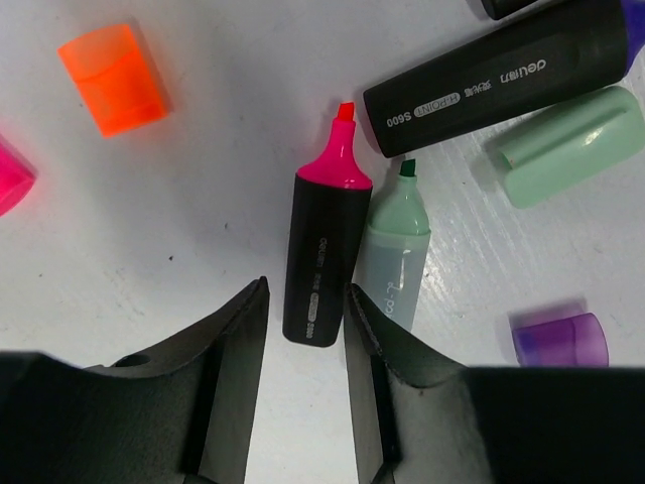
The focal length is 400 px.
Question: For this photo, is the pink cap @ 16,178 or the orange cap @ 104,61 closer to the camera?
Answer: The orange cap

